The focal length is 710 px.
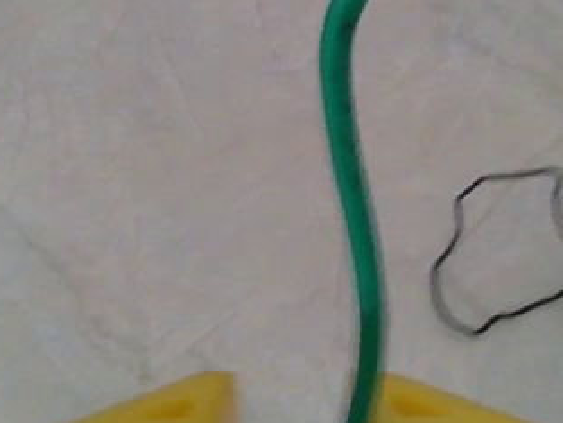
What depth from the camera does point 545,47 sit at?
0.34 m

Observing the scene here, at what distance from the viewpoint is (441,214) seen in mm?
280

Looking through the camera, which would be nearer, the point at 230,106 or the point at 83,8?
the point at 230,106

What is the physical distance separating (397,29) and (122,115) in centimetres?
14.1

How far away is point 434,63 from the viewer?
33.1 centimetres

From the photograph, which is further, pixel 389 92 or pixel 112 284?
pixel 389 92

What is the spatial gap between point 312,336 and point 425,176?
85 mm

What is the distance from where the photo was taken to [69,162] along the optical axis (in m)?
0.30

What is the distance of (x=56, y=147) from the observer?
306mm

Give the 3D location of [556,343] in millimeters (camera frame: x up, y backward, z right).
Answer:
(-45, -248, 95)

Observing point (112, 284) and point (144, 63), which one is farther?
point (144, 63)

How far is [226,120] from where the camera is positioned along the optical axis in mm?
313

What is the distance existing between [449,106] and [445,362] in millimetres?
122

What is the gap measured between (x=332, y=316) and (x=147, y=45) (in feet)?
0.56

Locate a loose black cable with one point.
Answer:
(524,250)

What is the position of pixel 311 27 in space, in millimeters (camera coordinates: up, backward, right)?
(93, -349, 15)

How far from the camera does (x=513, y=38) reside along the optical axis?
34.0 cm

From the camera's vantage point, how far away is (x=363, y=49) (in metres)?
0.34
